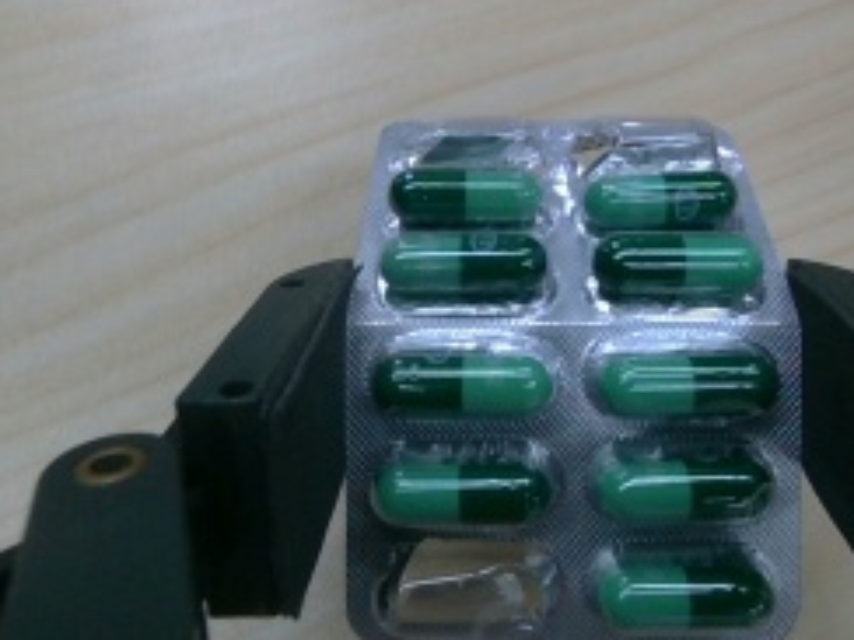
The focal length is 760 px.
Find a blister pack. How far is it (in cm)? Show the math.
Position in the image: (575, 337)
Endpoints: (348, 382), (799, 382)
Span in the image = 799 - 348 = 451 px
Actual span ~ 5.2 cm
Depth = focal length * actual span / span in the image = 760 * 5.2 / 451 = 8.8 cm
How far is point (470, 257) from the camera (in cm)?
8.8
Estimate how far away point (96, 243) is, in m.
0.147
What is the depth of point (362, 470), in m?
0.084
